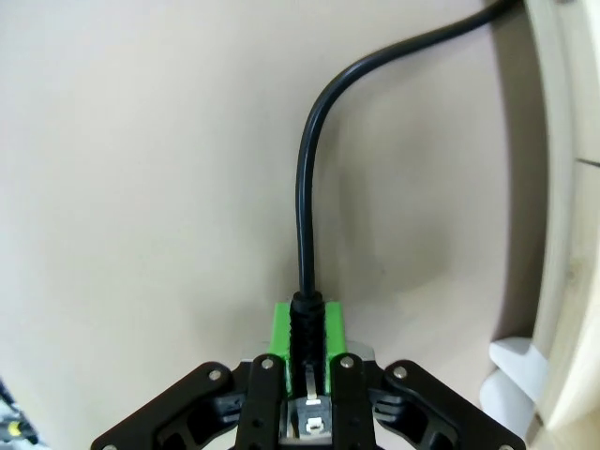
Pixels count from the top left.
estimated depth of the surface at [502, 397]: 15.9 cm.
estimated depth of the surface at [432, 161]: 13.7 cm.
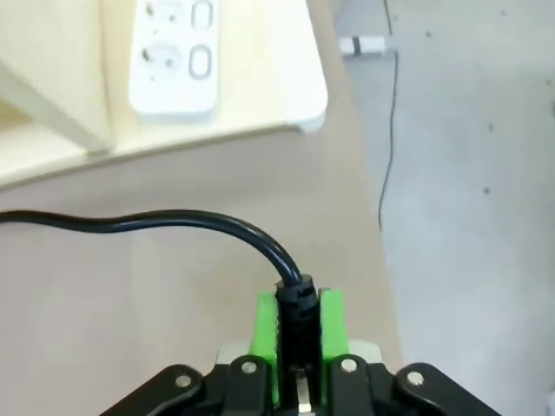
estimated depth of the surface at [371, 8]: 139.9 cm.
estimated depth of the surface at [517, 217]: 143.6 cm.
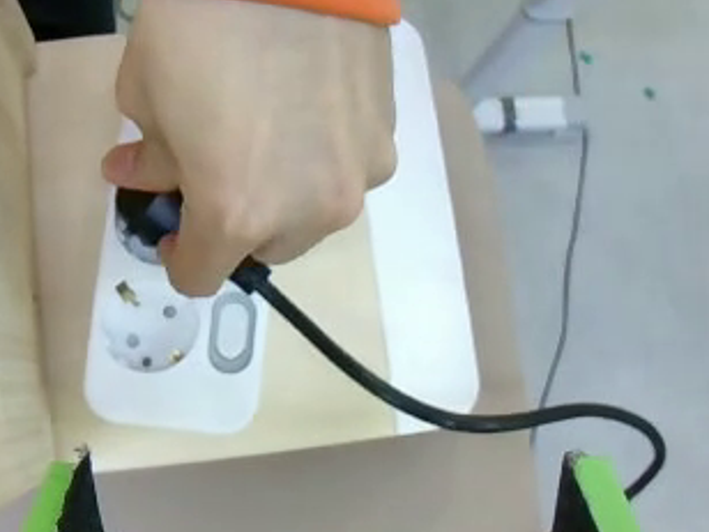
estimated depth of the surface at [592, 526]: 11.4 cm.
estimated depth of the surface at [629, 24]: 152.2 cm.
